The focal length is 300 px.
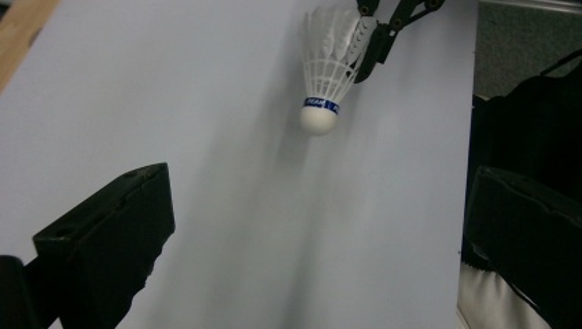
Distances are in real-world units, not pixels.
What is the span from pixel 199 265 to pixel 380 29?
22.9 cm

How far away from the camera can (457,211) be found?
254 mm

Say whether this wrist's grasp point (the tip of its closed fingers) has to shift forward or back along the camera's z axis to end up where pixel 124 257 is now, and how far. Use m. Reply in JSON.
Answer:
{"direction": "back", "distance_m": 0.047}

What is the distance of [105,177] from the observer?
0.948 ft

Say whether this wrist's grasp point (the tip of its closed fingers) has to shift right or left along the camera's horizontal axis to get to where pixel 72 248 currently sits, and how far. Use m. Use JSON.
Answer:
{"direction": "left", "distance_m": 0.049}

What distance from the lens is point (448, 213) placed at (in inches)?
10.01

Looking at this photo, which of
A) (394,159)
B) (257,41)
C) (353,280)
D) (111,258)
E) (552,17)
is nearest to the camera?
(111,258)

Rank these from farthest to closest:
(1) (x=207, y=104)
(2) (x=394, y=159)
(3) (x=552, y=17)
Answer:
(3) (x=552, y=17), (1) (x=207, y=104), (2) (x=394, y=159)

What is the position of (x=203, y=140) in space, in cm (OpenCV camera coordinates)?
(-8.6, -2.4, 29.3)

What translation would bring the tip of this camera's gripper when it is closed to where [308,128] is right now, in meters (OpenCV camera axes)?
(0.001, -0.030, 0.073)

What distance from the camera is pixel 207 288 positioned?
0.248 metres

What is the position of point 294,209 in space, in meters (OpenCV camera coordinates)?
(0.003, 0.039, 0.264)

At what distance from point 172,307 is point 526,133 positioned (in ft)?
1.133

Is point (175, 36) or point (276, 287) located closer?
point (276, 287)

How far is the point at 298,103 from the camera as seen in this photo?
29.8cm

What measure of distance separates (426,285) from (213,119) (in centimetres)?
24.3

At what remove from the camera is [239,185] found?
0.275 meters

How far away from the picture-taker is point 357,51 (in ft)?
0.606

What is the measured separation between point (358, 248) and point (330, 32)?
169 millimetres

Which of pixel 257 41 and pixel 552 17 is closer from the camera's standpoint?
pixel 257 41

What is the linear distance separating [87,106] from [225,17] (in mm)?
181

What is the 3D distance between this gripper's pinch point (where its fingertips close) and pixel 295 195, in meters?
0.156

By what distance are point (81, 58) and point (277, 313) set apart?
0.349 metres

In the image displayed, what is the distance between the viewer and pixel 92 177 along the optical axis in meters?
0.290

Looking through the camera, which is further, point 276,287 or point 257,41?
point 257,41

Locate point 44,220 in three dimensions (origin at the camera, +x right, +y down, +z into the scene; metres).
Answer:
(-0.234, 0.052, 0.280)

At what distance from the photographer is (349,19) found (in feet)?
0.607
